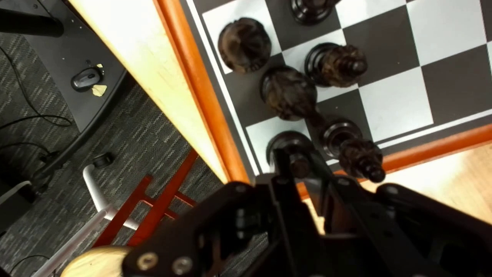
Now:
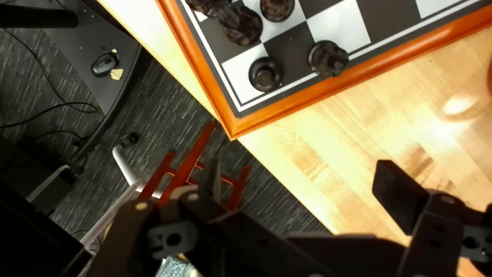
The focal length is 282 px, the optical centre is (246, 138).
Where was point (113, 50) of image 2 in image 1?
[99, 65]
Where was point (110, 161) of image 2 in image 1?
[78, 180]
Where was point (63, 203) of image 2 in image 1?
[17, 223]
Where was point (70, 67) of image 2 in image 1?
[48, 76]
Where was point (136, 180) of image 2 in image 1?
[105, 206]
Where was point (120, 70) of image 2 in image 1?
[104, 87]
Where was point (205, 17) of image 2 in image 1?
[230, 70]
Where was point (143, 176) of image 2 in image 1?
[114, 201]
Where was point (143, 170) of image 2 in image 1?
[115, 193]
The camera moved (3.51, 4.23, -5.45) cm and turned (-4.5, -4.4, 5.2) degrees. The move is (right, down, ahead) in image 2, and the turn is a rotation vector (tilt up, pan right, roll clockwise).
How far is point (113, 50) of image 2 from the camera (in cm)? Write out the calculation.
In image 1: (99, 65)
Lens distortion: small
Corrected for the turn = (99, 65) rotated by (4.5, 4.4, -5.2) degrees = (116, 57)
Shift in y = 57 - 50 = 7 px, too small to triangulate
Depth by eye ≈ 114.7 cm
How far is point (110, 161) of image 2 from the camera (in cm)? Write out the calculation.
In image 1: (78, 180)
Lens distortion: small
Corrected for the turn = (78, 180) rotated by (4.5, 4.4, -5.2) degrees = (111, 170)
Shift in y = 170 - 161 = 9 px, too small to triangulate
Depth by eye ≈ 152.2 cm
